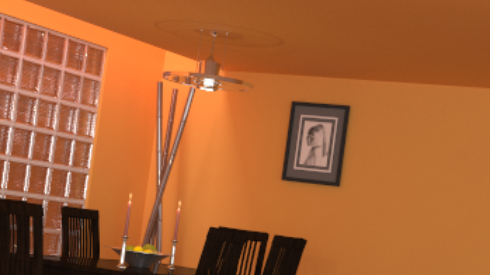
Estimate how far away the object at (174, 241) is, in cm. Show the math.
Edge pixels: (180, 201), (170, 273)
Physical size ≈ 34.1 cm
Size in pixels = √((180 − 170)² + (273 − 201)²) = 73 px
Focal length ≈ 1250 px
Depth = focal length × physical size / size in pixels = 1250 × 34.1 / 73 = 583.9 cm
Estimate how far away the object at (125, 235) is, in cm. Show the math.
Edge pixels: (129, 195), (122, 268)
Physical size ≈ 31.7 cm
Size in pixels = √((129 − 122)² + (268 − 195)²) = 73 px
Depth = focal length × physical size / size in pixels = 1250 × 31.7 / 73 = 542.8 cm
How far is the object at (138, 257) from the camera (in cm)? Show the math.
Edge pixels: (112, 254), (163, 254)
Physical size ≈ 23.0 cm
Size in pixels = 163 − 112 = 51 px
Depth = focal length × physical size / size in pixels = 1250 × 23.0 / 51 = 563.7 cm
